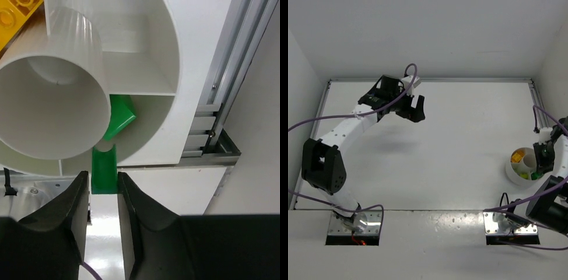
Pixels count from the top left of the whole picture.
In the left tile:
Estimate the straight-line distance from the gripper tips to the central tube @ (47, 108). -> 62 mm.
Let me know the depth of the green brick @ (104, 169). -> 135 mm.
